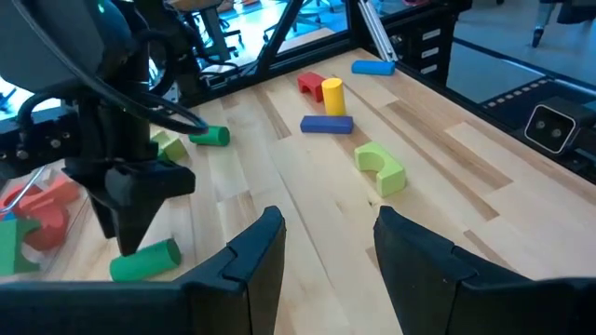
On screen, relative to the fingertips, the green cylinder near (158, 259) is lower.
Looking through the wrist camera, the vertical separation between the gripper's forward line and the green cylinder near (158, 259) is 13.4 cm down.
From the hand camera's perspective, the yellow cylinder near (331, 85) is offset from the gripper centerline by 2.3 cm up.
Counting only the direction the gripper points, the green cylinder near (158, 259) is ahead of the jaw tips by 15.9 cm.
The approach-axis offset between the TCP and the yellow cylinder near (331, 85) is 35.3 cm.
